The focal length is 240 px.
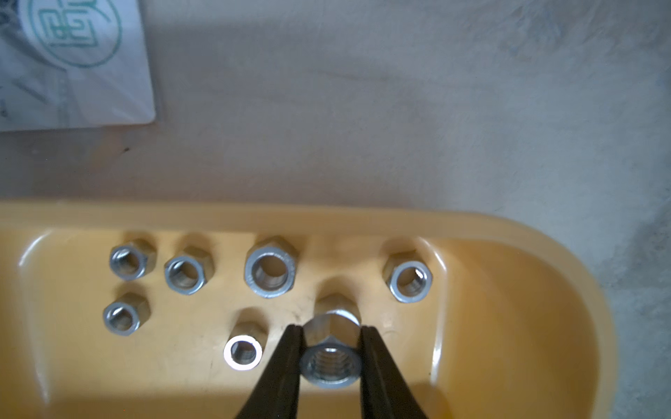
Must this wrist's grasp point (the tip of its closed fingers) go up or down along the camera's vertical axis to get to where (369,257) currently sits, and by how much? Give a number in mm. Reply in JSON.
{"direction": "up", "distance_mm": 26}

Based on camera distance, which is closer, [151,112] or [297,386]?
[297,386]

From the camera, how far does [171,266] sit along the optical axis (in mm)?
113

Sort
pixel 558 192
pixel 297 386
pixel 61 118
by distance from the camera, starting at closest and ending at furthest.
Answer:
pixel 297 386
pixel 61 118
pixel 558 192

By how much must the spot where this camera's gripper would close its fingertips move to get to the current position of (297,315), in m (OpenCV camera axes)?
(-0.019, 0.005, 0.035)

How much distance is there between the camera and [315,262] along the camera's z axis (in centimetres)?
12.5

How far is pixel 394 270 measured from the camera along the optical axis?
0.12 m

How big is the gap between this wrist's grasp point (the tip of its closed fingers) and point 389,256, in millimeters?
51

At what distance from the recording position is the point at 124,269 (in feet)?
0.38

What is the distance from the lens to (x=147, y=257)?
115 mm

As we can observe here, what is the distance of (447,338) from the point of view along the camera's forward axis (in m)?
0.13

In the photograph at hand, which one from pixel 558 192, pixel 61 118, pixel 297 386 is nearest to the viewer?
pixel 297 386

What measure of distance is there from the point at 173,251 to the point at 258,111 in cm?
7.9

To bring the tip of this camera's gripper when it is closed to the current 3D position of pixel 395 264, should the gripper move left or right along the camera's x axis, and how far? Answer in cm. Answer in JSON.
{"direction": "right", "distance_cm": 3.2}

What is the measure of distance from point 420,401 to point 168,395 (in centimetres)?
14.8

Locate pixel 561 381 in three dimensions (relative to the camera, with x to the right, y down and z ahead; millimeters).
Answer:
(76, 53, 77)

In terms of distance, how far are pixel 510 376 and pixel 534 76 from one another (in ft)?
0.43

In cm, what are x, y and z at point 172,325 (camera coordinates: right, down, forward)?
(-8.7, 6.0, 12.8)

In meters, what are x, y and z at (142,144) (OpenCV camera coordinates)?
(-0.091, -0.028, 0.113)

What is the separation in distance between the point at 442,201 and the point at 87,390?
218 millimetres

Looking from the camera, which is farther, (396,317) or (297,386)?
(396,317)

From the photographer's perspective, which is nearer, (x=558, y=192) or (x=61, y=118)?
(x=61, y=118)

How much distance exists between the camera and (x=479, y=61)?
114mm

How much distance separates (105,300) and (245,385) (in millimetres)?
87

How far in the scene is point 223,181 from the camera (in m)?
0.12

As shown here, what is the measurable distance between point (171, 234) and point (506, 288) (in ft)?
0.51

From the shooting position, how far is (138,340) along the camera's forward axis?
12.9cm
